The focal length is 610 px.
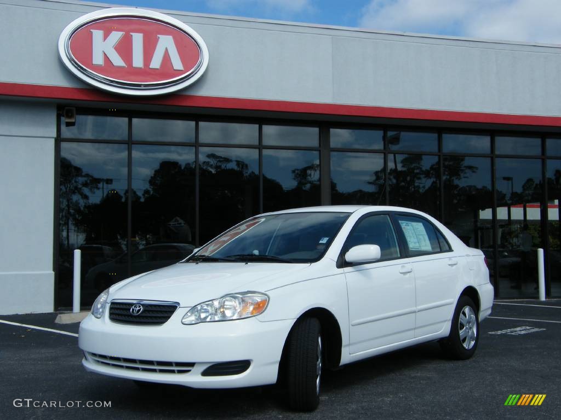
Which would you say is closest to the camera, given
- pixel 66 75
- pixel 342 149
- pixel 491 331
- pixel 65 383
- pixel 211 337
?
pixel 211 337

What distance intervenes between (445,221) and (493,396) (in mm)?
8796

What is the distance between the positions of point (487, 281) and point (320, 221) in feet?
8.14

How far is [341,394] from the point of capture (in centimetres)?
479

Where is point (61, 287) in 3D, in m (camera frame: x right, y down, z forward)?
(-4.04, 1.43, 11.16)

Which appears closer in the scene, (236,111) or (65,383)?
(65,383)

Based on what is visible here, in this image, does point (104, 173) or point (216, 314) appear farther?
point (104, 173)

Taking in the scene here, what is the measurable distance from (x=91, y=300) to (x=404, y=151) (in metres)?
7.13

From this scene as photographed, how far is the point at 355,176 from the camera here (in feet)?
42.2

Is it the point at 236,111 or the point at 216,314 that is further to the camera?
the point at 236,111

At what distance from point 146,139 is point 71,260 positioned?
2.68m

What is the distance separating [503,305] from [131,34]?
881 centimetres

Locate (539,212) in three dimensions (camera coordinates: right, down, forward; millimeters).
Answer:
(5954, 57, 13953)

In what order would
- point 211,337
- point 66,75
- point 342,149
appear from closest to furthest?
point 211,337 < point 66,75 < point 342,149

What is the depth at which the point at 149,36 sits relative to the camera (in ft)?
36.3

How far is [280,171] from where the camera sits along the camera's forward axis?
12398 millimetres

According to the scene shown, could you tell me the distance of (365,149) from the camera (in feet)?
42.4

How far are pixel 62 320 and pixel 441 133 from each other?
8.72 m

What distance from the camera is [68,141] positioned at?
37.3ft

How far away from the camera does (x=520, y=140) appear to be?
14.0 meters

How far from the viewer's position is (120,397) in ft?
15.6

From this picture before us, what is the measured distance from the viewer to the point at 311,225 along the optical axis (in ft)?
17.7

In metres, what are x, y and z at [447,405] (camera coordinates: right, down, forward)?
(1.23, 1.45, 4.49)
